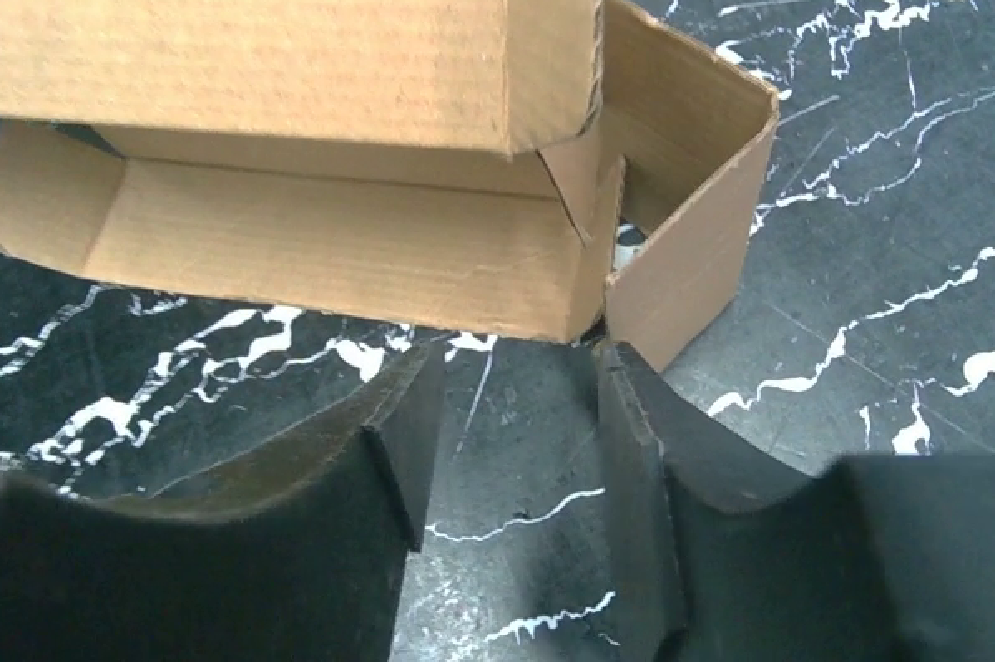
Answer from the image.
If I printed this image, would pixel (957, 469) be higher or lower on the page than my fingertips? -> In the image, pixel (957, 469) appears lower than the fingertips.
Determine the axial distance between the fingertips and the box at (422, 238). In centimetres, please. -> Still 7.8 cm.
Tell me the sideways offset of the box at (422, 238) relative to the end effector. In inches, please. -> Something like 1.3 in left.
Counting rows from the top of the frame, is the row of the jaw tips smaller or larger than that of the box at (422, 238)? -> The row number is larger for the jaw tips.
